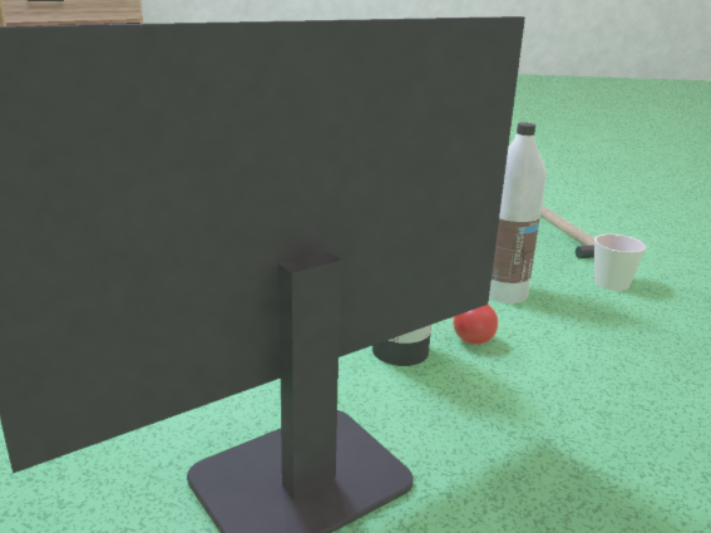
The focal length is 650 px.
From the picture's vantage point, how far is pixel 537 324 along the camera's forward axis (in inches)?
43.46

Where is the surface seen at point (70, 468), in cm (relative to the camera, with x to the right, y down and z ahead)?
(-33.0, 23.4, 75.0)

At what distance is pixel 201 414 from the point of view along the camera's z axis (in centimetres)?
84.9

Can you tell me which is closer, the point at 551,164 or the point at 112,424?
the point at 112,424

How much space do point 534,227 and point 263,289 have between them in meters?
0.65

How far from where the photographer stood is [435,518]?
702 mm

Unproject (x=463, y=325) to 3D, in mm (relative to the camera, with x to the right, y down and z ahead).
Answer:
(166, 91, 1008)

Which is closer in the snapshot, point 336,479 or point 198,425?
point 336,479

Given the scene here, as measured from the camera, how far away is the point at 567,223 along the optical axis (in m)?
1.49

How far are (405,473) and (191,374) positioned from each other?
0.955 feet

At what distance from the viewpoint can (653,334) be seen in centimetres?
108.6

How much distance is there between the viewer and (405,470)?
0.75 meters

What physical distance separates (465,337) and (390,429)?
0.24m

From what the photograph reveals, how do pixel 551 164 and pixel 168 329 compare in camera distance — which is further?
pixel 551 164

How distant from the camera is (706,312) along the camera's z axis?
45.77 inches

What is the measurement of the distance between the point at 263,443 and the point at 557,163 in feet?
5.17

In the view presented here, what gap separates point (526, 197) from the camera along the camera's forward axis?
1.09 metres
